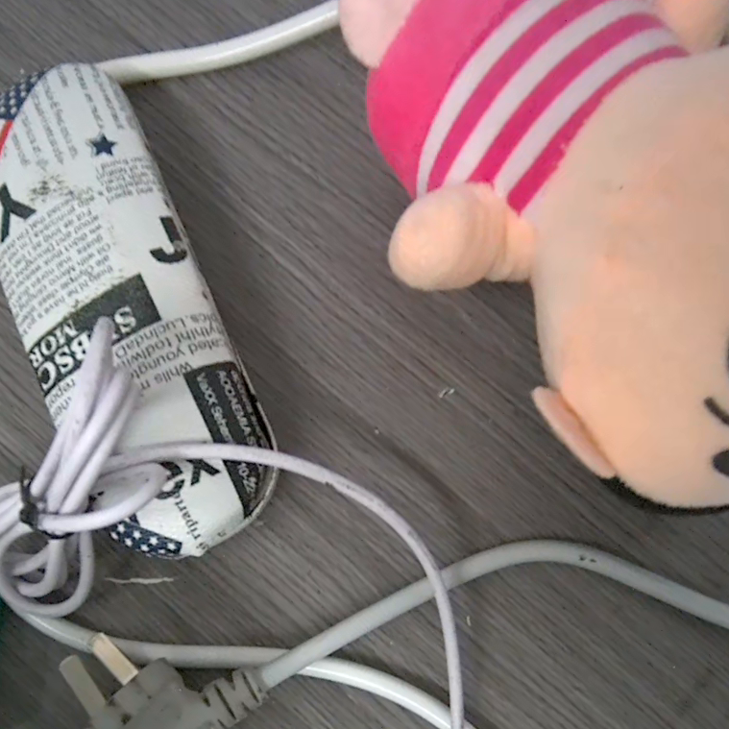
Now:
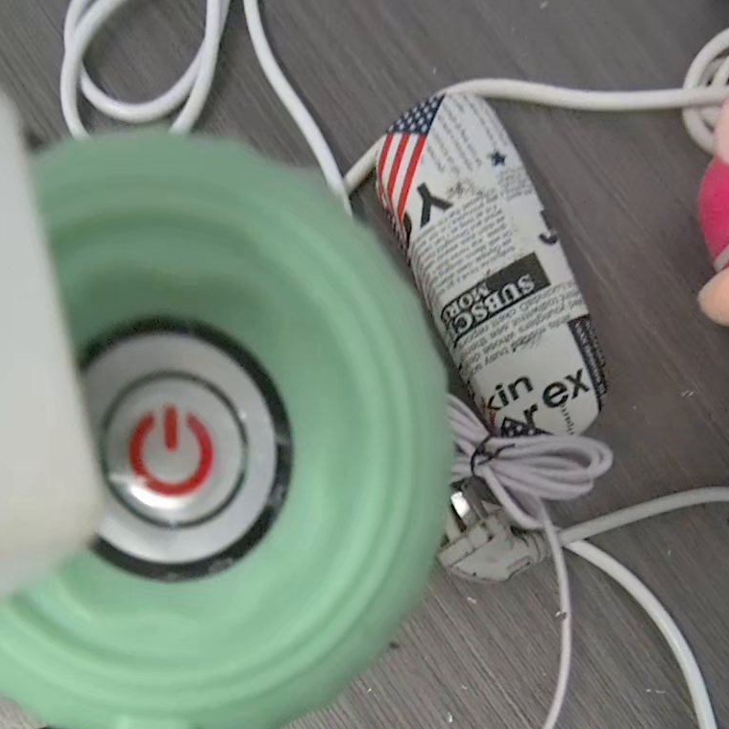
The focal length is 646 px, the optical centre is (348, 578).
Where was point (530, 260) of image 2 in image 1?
[133, 285]
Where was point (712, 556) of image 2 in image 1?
[531, 609]
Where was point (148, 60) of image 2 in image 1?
out of view
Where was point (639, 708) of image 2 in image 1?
out of view
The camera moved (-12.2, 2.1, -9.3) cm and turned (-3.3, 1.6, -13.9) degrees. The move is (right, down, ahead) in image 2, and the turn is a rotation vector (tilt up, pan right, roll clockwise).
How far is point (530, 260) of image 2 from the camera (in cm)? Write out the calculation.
Same point in image 1: (133, 285)
Lens distortion: small, but non-square pixels can throw off triangulation
Depth by eye: about 26.7 cm
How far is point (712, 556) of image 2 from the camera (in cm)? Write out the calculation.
Same point in image 1: (531, 609)
Lens distortion: small
With the camera's turn undone = (531, 609) rotated by (3.3, -1.6, 13.9) degrees = (503, 612)
Parallax in x = 503 - 712 = -209 px
Pixels from centre = 503 - 348 = 155 px
Depth = (focal length * move right - pixels from centre * move ahead) / parallax = (646 * (-12.2) - 155 * (-9.3)) / (-209) = (-7881.2 - (-1441.5)) / (-209) = -6439.7 / (-209) = 30.8 cm
